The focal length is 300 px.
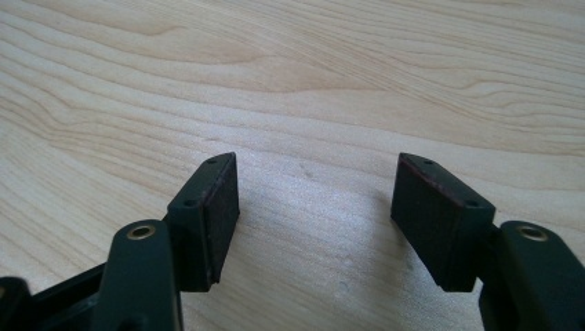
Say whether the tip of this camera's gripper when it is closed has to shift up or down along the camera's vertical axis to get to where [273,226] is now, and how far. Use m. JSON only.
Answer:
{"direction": "down", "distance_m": 0.018}

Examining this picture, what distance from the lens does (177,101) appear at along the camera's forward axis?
13.1 centimetres

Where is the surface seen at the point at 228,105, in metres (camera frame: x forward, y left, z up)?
(0.130, 0.026, 0.026)

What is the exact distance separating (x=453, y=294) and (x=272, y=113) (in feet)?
0.303

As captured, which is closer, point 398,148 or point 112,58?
point 398,148

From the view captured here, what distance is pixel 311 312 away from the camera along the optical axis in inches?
3.55

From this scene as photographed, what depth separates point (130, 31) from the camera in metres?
0.155

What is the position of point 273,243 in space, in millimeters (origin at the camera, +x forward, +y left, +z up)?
(100, 5, -26)

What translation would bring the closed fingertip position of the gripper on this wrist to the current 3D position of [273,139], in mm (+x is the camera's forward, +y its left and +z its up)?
(11, 15, 14)

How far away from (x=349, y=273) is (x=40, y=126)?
0.453 ft

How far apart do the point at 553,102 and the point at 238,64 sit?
0.143 metres

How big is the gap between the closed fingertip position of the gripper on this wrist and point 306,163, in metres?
0.007

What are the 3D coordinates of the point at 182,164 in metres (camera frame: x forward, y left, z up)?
(0.115, 0.041, 0.000)

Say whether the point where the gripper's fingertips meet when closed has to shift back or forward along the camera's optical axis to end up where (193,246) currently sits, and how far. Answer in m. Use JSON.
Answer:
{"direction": "back", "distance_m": 0.046}

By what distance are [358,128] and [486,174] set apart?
0.169 ft

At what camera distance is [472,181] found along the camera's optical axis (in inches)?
4.40

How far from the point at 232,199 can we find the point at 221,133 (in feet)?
0.151

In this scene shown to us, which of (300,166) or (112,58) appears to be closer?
(300,166)

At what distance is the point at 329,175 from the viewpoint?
11.3 cm

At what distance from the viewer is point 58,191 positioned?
0.361 ft

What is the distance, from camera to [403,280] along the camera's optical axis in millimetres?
95

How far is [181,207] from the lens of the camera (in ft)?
0.203

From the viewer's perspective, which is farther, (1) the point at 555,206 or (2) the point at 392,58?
(2) the point at 392,58

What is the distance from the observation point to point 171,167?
4.52 inches

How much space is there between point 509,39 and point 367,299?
0.151 metres
